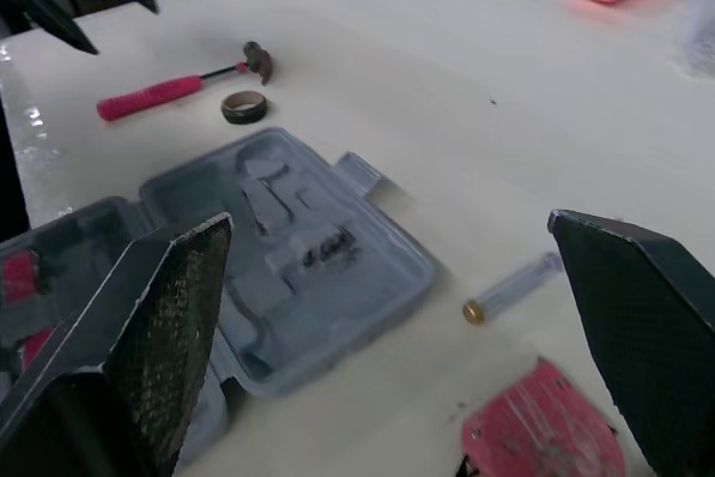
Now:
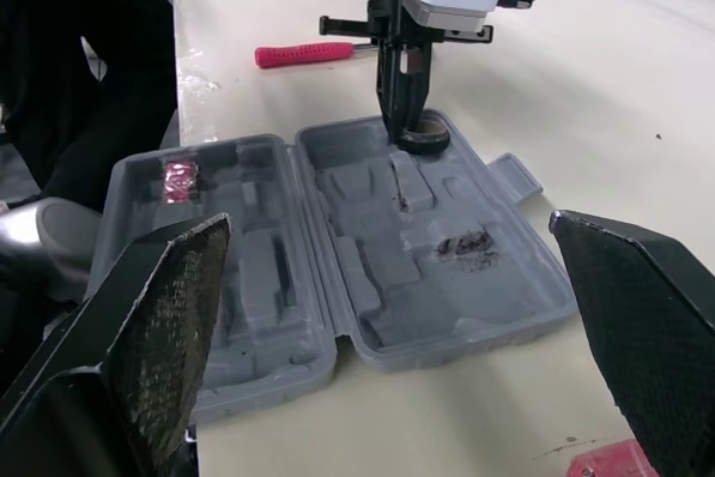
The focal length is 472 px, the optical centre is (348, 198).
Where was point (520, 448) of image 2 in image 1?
[414, 423]
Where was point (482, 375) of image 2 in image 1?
[368, 368]
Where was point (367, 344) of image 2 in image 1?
[252, 378]
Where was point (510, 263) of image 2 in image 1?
[374, 253]
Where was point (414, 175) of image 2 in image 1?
[267, 197]
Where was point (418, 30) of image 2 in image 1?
moved
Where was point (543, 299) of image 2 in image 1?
[407, 278]
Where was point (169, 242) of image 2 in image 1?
on the gripper
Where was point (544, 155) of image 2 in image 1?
[388, 140]
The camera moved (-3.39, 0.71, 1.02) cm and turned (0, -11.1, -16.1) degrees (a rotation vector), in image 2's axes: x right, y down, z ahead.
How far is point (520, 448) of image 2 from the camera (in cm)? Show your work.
Match in image 1: (414, 423)
Lens distortion: small
With the camera's turn undone = (414, 423) rotated by (0, 11.1, 16.1) degrees = (441, 453)
Parallax in x = 441 − 520 = -79 px
Pixels from centre = 441 − 348 = 93 px
Depth = (focal length × move right − pixels from centre × move ahead) ÷ parallax = (472 × (-3.39) − 93 × 1.02) ÷ (-79) = (-1600.08 − 94.86) ÷ (-79) = -1694.94 ÷ (-79) = 21.5 cm
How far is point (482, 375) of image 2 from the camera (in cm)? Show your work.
Match in image 1: (368, 368)
Lens distortion: small
With the camera's turn undone = (368, 368) rotated by (0, 11.1, 16.1) degrees = (411, 383)
Parallax in x = 411 − 482 = -71 px
Pixels from centre = 411 − 348 = 63 px
Depth = (focal length × move right − pixels from centre × move ahead) ÷ parallax = (472 × (-3.39) − 63 × 1.02) ÷ (-71) = (-1600.08 − 64.26) ÷ (-71) = -1664.34 ÷ (-71) = 23.4 cm
